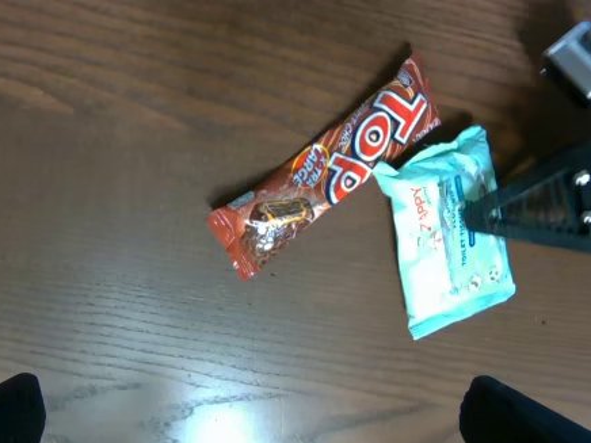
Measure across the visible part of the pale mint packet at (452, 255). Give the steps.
Physical span ≈ 12.1 cm
Edges: (429, 148), (466, 317)
Apparent span = sqrt((466 - 429)^2 + (317 - 148)^2) = 173 px
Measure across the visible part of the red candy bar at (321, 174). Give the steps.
Physical span ≈ 16.7 cm
Edges: (226, 249), (428, 91)
Apparent span = sqrt((428 - 226)^2 + (249 - 91)^2) = 256 px
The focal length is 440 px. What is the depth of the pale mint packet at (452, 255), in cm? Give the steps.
Distance from the camera = focal length * physical span / apparent span = 440 * 12.1 / 173 = 30.8 cm
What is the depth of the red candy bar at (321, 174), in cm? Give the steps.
Distance from the camera = focal length * physical span / apparent span = 440 * 16.7 / 256 = 28.7 cm
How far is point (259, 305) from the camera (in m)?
0.315
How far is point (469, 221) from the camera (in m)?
0.278
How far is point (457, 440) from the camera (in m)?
0.347
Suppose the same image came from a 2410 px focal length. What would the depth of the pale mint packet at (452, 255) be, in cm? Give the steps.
Distance from the camera = focal length * physical span / apparent span = 2410 * 12.1 / 173 = 168.6 cm
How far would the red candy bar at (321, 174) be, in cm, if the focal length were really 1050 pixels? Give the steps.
Distance from the camera = focal length * physical span / apparent span = 1050 * 16.7 / 256 = 68.5 cm
